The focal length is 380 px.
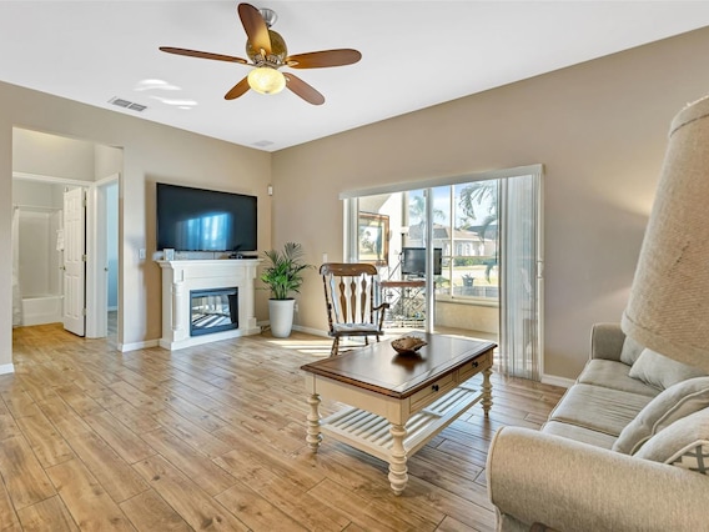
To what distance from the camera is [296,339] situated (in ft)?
16.9

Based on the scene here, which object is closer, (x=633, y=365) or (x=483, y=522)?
(x=483, y=522)

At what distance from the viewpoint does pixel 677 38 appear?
2843 millimetres

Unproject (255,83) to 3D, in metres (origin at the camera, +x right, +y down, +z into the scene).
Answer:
(-0.68, -1.24, 2.56)

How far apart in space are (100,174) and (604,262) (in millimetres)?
5916

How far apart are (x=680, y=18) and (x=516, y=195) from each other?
158 cm

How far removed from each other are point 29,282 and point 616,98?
8427 millimetres

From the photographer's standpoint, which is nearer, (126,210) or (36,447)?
(36,447)

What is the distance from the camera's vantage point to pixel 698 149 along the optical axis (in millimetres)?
412

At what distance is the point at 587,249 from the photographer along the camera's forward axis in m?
3.22

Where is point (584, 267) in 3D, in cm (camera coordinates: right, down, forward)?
(196, 2, 324)

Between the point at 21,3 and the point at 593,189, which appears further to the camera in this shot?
the point at 593,189

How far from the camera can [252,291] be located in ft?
17.8

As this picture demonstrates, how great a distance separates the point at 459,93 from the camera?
382 cm

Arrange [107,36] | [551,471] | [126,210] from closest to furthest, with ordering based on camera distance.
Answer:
[551,471]
[107,36]
[126,210]

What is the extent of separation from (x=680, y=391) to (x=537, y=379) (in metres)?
2.33

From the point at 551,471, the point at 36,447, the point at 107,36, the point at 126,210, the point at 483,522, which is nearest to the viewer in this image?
the point at 551,471

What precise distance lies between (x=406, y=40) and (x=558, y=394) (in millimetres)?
3093

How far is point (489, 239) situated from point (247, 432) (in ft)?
9.41

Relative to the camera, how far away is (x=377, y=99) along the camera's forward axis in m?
3.98

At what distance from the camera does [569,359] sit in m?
3.32

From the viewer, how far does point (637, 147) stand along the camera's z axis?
9.80ft

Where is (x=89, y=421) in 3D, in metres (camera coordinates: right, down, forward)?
(-1.83, 1.07, 2.59)
